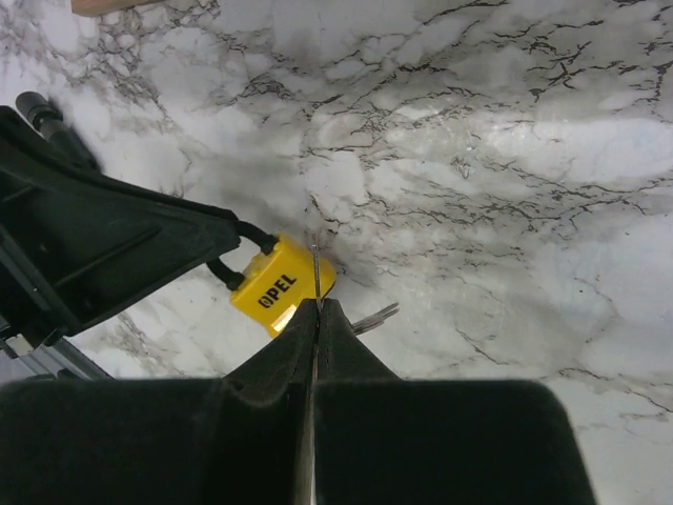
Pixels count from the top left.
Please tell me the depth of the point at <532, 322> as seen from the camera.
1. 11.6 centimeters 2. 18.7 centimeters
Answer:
2.
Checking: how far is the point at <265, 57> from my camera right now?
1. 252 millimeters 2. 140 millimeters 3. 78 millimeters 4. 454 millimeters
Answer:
1.
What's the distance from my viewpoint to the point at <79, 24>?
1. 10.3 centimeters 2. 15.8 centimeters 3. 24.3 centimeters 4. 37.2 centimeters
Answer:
4.
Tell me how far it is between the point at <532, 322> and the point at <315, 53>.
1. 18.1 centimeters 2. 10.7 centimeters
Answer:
1.
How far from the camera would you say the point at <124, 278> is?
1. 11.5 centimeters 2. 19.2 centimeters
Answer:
2.
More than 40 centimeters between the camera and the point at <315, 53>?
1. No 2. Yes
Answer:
1.
